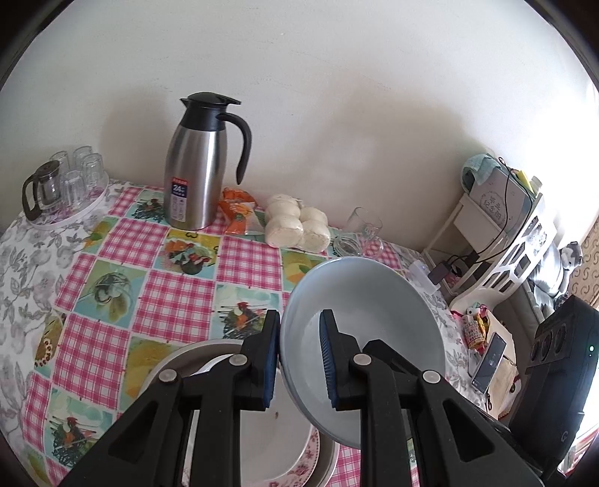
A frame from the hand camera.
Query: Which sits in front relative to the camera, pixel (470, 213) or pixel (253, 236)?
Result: pixel (253, 236)
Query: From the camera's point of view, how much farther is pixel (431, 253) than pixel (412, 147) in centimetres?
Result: 23.6
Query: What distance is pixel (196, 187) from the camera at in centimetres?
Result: 38.8
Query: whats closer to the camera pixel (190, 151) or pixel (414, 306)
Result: pixel (414, 306)
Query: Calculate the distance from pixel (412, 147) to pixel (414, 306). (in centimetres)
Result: 57.3
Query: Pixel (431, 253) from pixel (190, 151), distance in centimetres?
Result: 84.0
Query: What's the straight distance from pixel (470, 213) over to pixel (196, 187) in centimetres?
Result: 78.7
